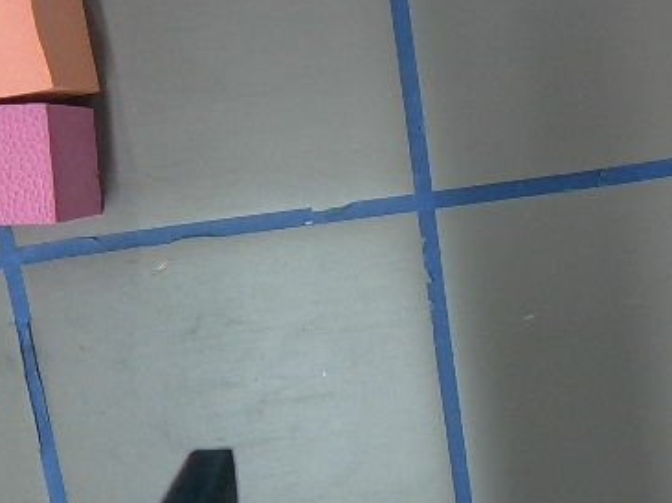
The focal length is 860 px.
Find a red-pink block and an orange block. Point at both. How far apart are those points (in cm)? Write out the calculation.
Red-pink block: pixel (10, 166), depth ≈ 42.4 cm
Orange block: pixel (2, 30), depth ≈ 41.4 cm
Offset across the image ≈ 6.5 cm
Depth offset = 42.4 - 41.4 = 1.0 cm
Distance = sqrt(offset across the image^2 + depth offset^2) = sqrt(6.5^2 + 1.0^2) = 6.6 cm
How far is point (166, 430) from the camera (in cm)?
50.4
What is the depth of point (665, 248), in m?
0.483
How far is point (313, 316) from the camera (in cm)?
49.2
